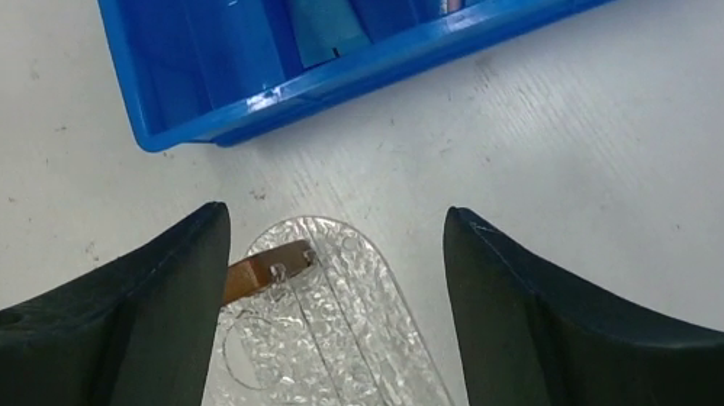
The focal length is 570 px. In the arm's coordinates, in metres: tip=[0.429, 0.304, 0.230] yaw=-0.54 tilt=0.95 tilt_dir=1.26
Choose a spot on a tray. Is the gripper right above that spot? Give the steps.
Tray: at (319, 383)
Where the gripper would land: (443, 193)
Gap right in the image ≈ -0.082 m
Gap up in the image ≈ -0.127 m
Image right, in the arm's axes = (cos(yaw), sin(yaw)) = (cos(-0.54), sin(-0.54)) = (0.858, -0.514)
Image up, in the arm's axes = (-sin(yaw), cos(yaw)) = (0.514, 0.858)
Move = gap right · image right + gap up · image up = -0.082 · (0.858, -0.514) + (-0.127) · (0.514, 0.858) = (-0.136, -0.067) m
New position = tip + move = (0.429, 0.304) + (-0.136, -0.067) = (0.293, 0.237) m
Length of the move = √((-0.136)² + (-0.067)²) = 0.152 m
Lined up (within 0.02 m)? 0.152 ≥ 0.02, so no
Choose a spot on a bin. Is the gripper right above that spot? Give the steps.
Bin: at (392, 50)
Where the gripper would land: (443, 193)
Gap right in the image ≈ -0.014 m
Gap up in the image ≈ 0.073 m
Image right, in the arm's axes = (cos(yaw), sin(yaw)) = (cos(-0.54), sin(-0.54)) = (0.858, -0.514)
Image up, in the arm's axes = (-sin(yaw), cos(yaw)) = (0.514, 0.858)
Move = gap right · image right + gap up · image up = -0.014 · (0.858, -0.514) + 0.073 · (0.514, 0.858) = (0.026, 0.070) m
New position = tip + move = (0.429, 0.304) + (0.026, 0.070) = (0.455, 0.374) m
Length of the move = √(0.026² + 0.070²) = 0.075 m
Lined up (within 0.02 m)? 0.075 ≥ 0.02, so no
